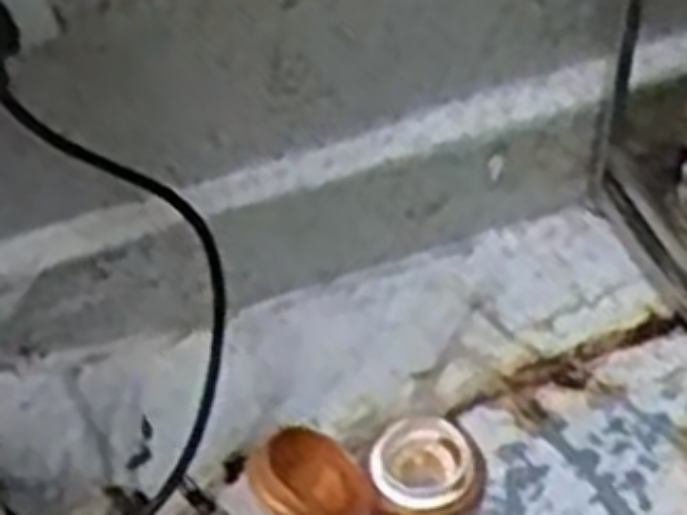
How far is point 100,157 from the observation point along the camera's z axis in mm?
702

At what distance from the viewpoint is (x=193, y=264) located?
0.786 metres

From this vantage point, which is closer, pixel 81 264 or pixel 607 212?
pixel 81 264

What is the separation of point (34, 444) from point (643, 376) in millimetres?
298

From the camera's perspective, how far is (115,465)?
0.773 meters

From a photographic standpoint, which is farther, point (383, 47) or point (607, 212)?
point (607, 212)

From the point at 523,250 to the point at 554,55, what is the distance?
0.363 feet

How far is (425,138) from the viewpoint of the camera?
0.782 meters

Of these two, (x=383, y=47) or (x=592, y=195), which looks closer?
(x=383, y=47)

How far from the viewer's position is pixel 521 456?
2.494 feet

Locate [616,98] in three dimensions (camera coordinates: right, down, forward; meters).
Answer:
(0.133, -0.077, 0.786)

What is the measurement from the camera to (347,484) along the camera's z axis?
0.497 metres

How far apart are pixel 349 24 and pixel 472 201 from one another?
140 mm

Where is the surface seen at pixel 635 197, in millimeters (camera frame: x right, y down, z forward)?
(151, -31, 835)

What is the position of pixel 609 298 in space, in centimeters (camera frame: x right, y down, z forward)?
(13.7, 2.1, 82.4)

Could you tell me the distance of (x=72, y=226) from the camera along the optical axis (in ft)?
2.500

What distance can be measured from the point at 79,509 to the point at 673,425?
0.938 feet

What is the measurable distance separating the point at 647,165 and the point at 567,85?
72 millimetres

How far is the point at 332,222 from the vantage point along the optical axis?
798 mm

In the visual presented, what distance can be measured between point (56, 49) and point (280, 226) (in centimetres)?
17.1

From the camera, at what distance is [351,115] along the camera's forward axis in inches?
29.95
